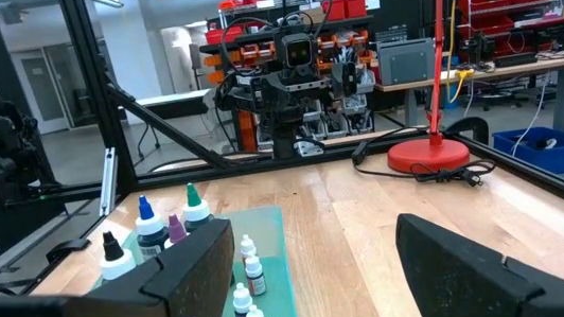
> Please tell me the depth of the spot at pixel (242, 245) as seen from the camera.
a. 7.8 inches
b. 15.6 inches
b.
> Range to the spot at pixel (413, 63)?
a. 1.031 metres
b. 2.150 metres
b.
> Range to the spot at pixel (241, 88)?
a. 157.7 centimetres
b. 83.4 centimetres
b.
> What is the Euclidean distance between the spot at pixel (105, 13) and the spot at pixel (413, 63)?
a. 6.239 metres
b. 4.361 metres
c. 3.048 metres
b.
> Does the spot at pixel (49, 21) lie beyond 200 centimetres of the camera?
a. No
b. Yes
b.
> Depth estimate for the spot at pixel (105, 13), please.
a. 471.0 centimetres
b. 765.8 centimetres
a.
